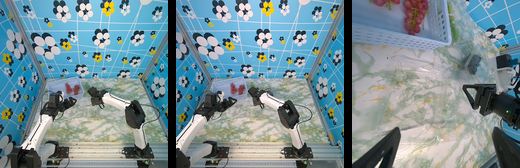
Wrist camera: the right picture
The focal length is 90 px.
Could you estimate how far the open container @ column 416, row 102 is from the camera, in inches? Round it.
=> around 11 in
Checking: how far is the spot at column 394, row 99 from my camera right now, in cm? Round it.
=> around 24 cm
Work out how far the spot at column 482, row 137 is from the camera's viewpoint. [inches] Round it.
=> around 19 in
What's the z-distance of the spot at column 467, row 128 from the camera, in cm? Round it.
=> around 41 cm
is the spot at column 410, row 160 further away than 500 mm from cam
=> no
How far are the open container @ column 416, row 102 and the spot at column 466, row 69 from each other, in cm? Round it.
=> around 26 cm
